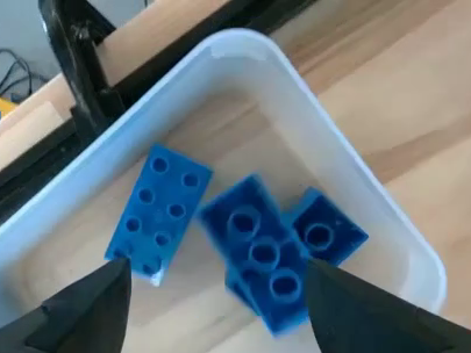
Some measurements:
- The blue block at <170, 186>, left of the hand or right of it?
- Left.
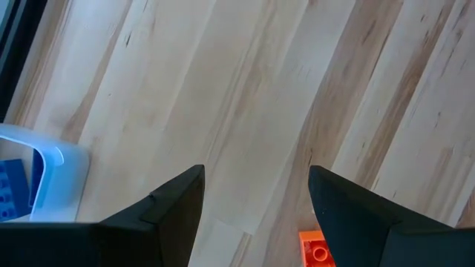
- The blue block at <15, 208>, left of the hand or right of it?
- Left.
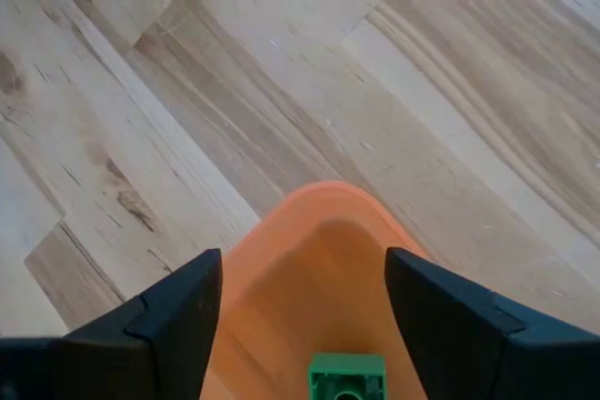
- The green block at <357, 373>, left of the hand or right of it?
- Right.
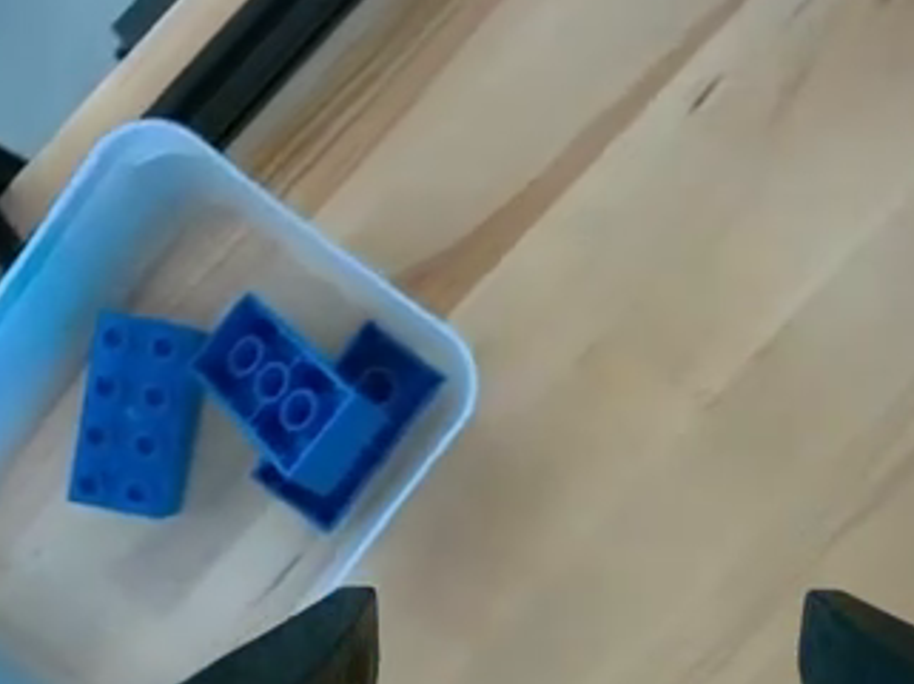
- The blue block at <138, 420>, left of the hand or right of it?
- Left.
